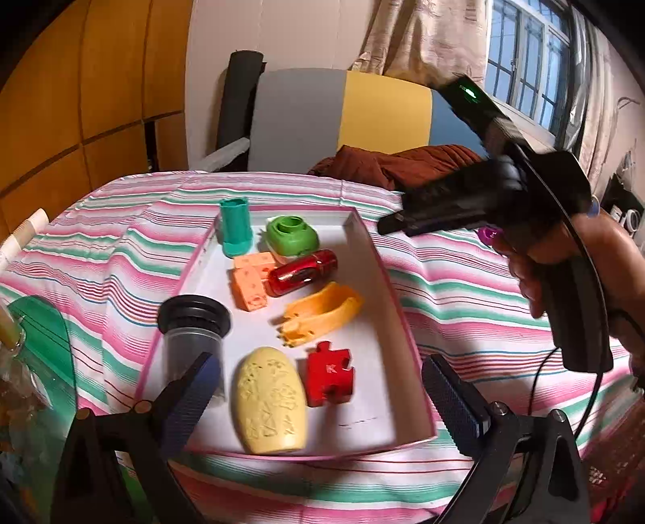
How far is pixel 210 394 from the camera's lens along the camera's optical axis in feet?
0.312

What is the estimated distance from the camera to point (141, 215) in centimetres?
33.1

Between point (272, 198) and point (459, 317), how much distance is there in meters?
0.340

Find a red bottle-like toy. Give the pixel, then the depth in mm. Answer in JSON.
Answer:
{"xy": [302, 272], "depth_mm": 231}

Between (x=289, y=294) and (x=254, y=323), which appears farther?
(x=289, y=294)

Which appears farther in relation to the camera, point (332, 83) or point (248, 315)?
point (332, 83)

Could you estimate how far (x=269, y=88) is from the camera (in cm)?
80.4

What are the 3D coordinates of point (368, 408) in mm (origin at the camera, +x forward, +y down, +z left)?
(155, 89, -34)

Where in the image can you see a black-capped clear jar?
[192, 322]

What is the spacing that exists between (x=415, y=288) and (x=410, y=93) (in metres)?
0.996

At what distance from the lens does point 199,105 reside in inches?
39.53

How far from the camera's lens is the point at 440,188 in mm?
119

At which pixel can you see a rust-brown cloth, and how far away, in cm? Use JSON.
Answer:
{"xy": [403, 165], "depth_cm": 52.6}

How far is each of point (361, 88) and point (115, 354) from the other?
3.679 ft

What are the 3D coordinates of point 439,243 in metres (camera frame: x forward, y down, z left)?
(0.346, -0.059, -0.183)

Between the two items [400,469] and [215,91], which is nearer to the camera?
[400,469]

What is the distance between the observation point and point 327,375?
15.9 cm

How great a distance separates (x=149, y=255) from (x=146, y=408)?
0.927ft

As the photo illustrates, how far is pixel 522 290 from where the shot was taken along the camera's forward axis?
120mm

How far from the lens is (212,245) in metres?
0.280

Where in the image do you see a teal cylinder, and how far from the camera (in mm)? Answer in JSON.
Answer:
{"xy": [236, 225], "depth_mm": 273}
